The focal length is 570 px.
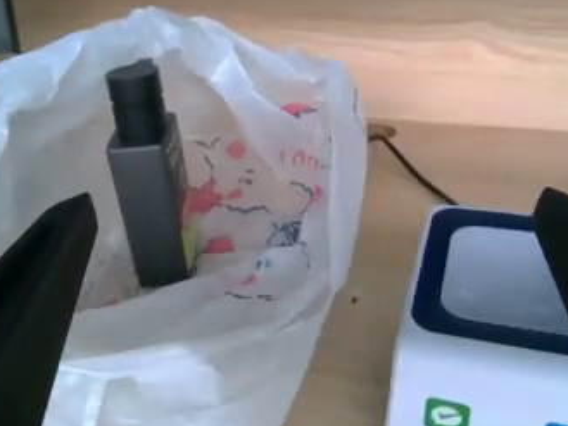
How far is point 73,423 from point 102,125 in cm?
26.6

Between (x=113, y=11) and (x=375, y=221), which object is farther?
(x=113, y=11)

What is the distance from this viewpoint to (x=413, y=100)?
582 millimetres

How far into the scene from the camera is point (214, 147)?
0.469 metres

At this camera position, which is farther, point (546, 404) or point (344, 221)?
point (344, 221)

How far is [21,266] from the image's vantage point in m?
0.092

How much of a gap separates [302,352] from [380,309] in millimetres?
110

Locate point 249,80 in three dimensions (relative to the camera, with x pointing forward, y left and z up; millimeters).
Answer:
(422, 25, 98)

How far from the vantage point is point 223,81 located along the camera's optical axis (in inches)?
16.70

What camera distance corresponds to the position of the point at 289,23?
59.1 cm

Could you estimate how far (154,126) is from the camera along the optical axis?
0.338 metres

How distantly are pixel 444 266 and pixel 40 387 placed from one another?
0.682 ft

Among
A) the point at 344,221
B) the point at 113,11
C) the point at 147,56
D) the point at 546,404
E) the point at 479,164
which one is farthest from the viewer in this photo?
the point at 113,11

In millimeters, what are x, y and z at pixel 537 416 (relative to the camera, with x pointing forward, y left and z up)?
(213, -98, -79)

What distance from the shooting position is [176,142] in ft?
1.207

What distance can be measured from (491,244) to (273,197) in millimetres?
207

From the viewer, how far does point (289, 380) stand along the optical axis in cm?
23.5

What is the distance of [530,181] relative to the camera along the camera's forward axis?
1.504ft

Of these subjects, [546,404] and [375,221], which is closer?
[546,404]

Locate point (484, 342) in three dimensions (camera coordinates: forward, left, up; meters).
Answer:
(0.228, -0.082, -0.053)

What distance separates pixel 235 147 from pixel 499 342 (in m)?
0.285

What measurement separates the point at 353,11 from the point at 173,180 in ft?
1.019

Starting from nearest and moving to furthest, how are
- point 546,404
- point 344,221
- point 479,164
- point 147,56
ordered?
1. point 546,404
2. point 344,221
3. point 147,56
4. point 479,164
